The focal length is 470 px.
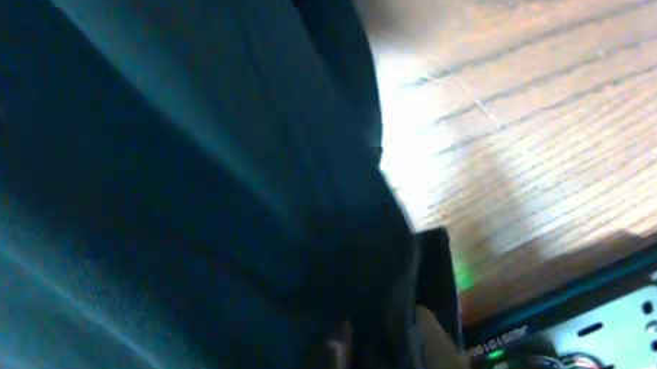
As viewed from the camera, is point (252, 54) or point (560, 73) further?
point (560, 73)

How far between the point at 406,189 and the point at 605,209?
0.118 m

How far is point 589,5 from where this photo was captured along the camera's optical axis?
0.203m

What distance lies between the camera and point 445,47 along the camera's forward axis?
21.0cm

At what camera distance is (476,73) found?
0.709 feet

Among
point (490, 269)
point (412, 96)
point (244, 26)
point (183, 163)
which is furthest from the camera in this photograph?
point (490, 269)

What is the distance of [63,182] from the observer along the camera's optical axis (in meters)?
0.203

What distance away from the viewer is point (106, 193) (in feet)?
0.669

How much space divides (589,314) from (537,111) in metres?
0.120

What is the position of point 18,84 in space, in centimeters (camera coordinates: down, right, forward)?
(-3.9, -12.1, 19.7)

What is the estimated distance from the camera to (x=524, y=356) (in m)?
0.257

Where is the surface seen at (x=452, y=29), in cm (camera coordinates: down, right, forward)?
(-7.0, 5.6, 20.6)

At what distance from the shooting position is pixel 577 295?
0.267m

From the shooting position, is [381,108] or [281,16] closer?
[281,16]

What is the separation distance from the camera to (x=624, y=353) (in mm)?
257

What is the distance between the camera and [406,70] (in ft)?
0.703

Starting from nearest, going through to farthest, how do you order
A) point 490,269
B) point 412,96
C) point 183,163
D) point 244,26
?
1. point 244,26
2. point 183,163
3. point 412,96
4. point 490,269

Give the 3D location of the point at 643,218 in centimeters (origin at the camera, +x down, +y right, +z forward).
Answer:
(2.0, 18.4, 25.8)

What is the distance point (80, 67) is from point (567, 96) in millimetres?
218

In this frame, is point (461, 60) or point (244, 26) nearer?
point (244, 26)

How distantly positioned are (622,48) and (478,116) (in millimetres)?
76

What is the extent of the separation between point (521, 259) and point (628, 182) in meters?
0.074

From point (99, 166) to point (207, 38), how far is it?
72 mm
